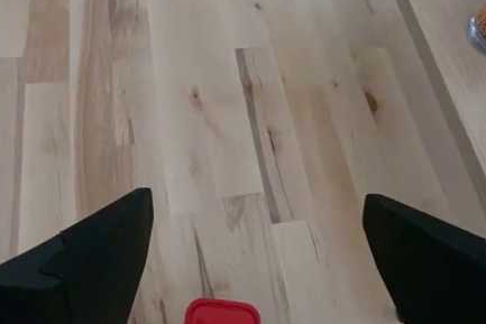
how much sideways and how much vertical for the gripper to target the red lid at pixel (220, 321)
1.4 centimeters to the left and 12.6 centimeters down.
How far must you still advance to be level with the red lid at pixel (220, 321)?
About 7.7 centimeters.
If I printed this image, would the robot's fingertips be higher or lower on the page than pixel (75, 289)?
Higher.
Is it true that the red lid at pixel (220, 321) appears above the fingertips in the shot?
No.
